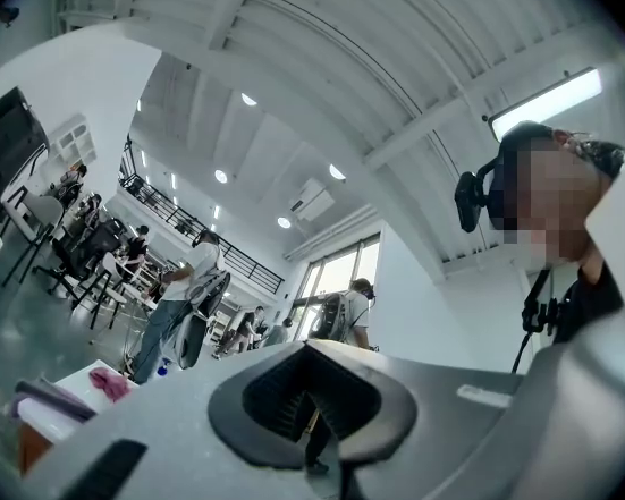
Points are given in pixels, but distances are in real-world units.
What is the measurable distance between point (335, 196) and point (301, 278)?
10.163 feet

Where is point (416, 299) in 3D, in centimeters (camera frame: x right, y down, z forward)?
(162.6, 76.2, 239.5)

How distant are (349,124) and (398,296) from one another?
8.518 feet

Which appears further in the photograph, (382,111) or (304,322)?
(304,322)

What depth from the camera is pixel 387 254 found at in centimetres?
348.4

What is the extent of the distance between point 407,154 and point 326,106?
2.908 feet

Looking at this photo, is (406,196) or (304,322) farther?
(304,322)

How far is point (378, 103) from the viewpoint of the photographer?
45.73 inches

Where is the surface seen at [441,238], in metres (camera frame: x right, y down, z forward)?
(1.707, -0.157, 1.987)

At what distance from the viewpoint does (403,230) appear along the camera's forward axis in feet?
5.960

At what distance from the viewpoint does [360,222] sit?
4.890 metres

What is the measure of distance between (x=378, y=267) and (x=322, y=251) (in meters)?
2.916

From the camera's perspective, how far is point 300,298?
18.571ft

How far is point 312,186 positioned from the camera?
4938 mm

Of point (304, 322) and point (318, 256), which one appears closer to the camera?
point (304, 322)

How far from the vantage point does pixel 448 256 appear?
216.0cm

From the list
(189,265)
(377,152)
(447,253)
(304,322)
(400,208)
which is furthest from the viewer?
(304,322)

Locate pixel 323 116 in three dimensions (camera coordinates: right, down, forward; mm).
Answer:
(120, -1235, 1357)

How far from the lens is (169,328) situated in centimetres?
97.1

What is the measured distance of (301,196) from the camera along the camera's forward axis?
208.01 inches

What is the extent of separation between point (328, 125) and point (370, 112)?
1.279ft

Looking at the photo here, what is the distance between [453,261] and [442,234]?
1.883ft

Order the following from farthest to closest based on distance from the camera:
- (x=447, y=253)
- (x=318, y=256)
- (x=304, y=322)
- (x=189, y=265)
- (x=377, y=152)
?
(x=318, y=256) > (x=304, y=322) > (x=447, y=253) > (x=377, y=152) > (x=189, y=265)
